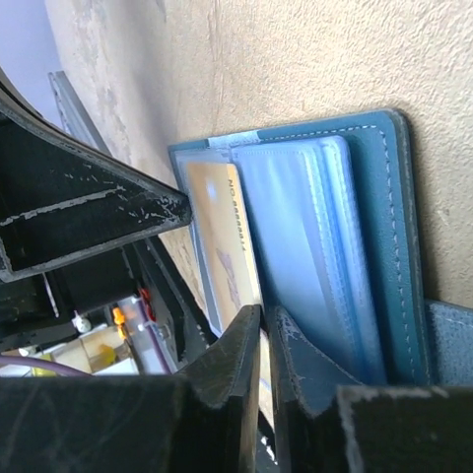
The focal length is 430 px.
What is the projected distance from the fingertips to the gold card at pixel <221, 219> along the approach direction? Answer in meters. Roughly 0.035 meters ahead of the tips.
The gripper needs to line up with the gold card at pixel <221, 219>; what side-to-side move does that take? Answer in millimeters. About 17 millimeters to the left.
